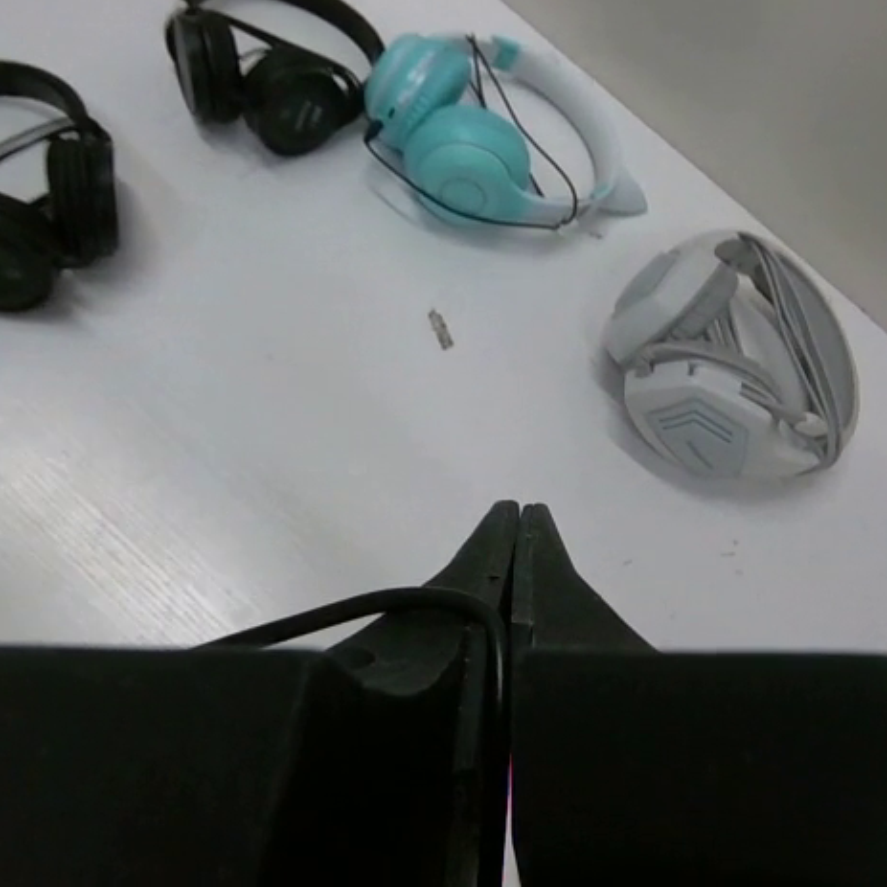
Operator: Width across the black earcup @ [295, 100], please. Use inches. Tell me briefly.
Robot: To grasp the black earcup @ [295, 100], the gripper must open about 2.6 in.
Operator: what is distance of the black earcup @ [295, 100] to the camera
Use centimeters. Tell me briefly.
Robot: The distance between the lens and the black earcup @ [295, 100] is 50.2 cm.
